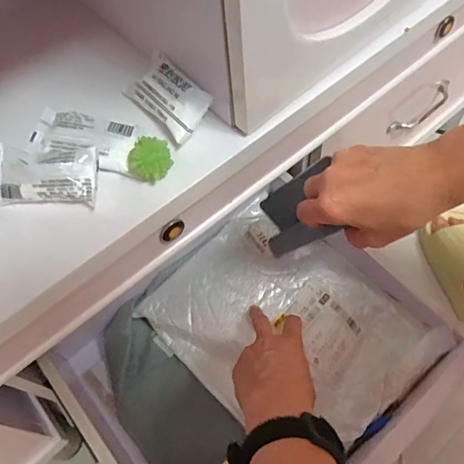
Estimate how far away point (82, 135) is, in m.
0.37
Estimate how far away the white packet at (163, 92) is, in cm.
39.4
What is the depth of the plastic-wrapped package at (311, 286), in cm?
51.2
